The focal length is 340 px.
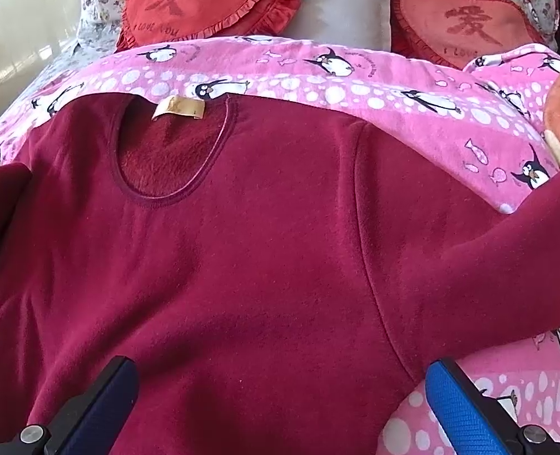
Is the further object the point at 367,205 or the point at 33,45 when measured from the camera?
the point at 33,45

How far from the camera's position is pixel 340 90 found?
11.30 inches

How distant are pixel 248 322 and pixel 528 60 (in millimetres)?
518

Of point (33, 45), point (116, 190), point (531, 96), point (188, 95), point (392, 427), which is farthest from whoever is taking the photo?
point (33, 45)

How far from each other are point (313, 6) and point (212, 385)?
0.665 meters

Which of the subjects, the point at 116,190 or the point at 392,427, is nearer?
the point at 392,427

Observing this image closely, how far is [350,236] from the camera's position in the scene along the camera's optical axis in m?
0.204

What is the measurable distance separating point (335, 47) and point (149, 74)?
0.682ft

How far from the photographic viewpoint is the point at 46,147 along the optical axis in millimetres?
246

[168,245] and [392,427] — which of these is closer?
[392,427]

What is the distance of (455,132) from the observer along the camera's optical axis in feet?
0.828

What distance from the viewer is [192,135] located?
260 millimetres

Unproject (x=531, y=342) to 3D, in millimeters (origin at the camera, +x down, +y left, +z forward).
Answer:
(73, -172, 177)

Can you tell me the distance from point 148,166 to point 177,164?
0.95 inches

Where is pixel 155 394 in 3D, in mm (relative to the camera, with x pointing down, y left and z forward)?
(97, 74, 175)

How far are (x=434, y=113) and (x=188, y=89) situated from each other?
0.748 feet

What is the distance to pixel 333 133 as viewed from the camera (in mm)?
238

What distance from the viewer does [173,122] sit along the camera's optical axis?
268 millimetres

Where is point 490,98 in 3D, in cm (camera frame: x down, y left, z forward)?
(-14.1, -21.8, 29.2)

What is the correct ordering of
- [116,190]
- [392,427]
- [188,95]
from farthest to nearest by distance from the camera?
1. [188,95]
2. [116,190]
3. [392,427]

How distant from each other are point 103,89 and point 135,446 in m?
0.330

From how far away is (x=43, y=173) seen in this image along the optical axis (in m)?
0.245

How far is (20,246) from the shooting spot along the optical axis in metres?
0.232
